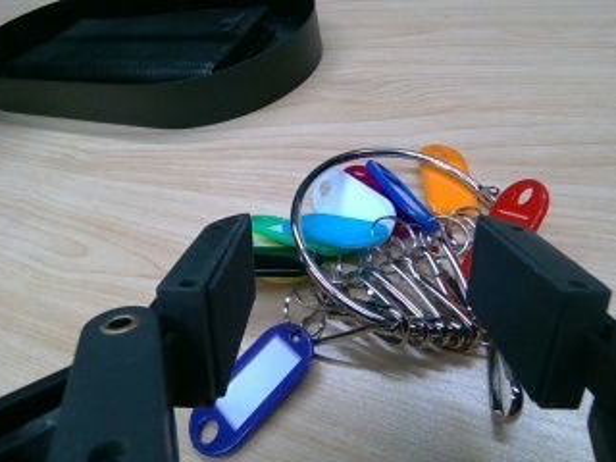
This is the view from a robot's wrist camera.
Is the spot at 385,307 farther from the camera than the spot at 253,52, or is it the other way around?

the spot at 253,52

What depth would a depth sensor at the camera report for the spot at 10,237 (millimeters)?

218 mm

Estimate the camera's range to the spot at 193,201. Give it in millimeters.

209 mm

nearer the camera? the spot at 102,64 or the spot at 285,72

the spot at 285,72

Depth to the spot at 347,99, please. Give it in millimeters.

244 mm

